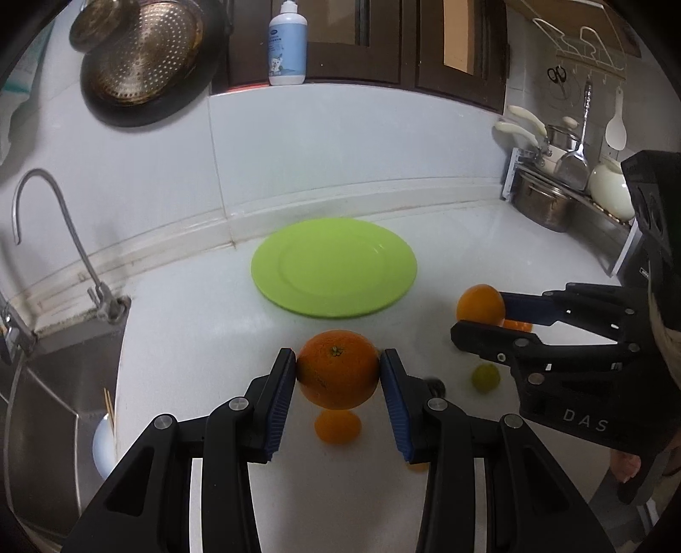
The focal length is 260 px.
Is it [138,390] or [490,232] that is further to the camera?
[490,232]

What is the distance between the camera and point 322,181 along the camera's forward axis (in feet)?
1.41

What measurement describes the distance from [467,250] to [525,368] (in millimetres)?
367

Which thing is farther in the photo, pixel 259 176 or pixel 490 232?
pixel 490 232

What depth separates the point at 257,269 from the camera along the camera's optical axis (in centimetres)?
32.6

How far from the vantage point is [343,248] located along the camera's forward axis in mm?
389

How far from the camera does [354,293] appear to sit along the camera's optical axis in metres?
0.31

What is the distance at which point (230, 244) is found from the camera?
41.0 centimetres

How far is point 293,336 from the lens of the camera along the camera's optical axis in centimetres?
27.1

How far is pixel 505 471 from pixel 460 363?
215mm

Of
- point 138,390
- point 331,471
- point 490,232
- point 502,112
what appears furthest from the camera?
point 502,112

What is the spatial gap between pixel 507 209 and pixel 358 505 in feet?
2.43

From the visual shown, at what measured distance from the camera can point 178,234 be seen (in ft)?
1.19

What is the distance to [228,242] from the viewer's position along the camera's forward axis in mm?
409

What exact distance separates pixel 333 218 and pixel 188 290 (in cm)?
27.9

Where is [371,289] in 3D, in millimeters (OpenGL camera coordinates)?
(42, -1, -316)

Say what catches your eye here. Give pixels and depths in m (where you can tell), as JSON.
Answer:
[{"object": "green fruit", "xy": [485, 376], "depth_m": 0.205}, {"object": "green plate", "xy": [334, 273], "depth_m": 0.344}, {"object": "bottle", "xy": [287, 43]}]

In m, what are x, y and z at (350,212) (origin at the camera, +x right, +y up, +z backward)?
(0.024, 0.144, -0.474)
